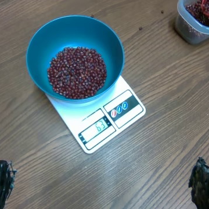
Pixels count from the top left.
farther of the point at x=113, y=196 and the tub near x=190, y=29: The tub near x=190, y=29.
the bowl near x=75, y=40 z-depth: 38.9 cm.
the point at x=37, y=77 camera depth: 33.4 cm.
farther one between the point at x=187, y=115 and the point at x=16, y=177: The point at x=187, y=115.
